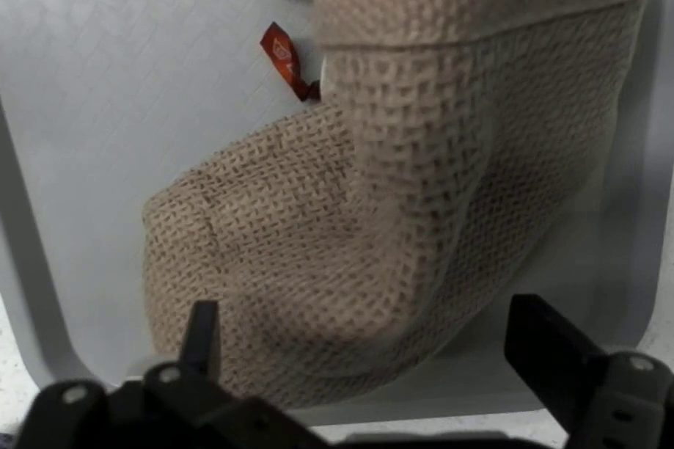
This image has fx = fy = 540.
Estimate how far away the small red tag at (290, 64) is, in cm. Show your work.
Actual size: about 3.5 cm
Edges: (267, 29), (312, 99)
Size in the image = sqrt((312 - 267)^2 + (99 - 29)^2) = 83 px
Distance from the camera = focal length * actual size / size in the image = 540 * 3.5 / 83 = 22.8 cm
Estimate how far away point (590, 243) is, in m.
0.25
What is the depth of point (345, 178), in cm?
21.0
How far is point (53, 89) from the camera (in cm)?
24.0
